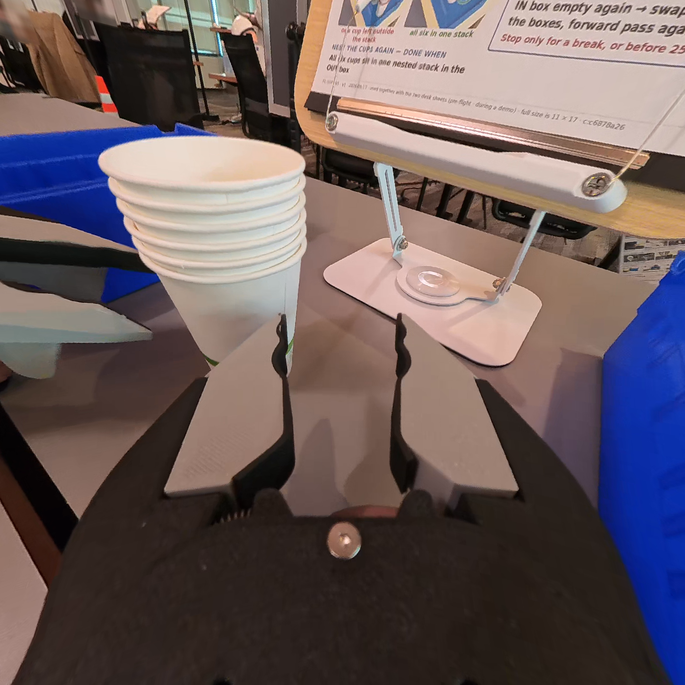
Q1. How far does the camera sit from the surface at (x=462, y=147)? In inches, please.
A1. 7.2 inches

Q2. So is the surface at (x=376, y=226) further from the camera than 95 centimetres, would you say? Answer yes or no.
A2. no

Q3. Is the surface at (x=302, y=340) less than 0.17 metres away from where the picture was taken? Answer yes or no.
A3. no

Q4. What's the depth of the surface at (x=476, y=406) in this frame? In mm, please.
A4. 82 millimetres

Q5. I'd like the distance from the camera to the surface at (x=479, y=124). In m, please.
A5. 0.188 metres

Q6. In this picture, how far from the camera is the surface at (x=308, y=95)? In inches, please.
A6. 10.3 inches

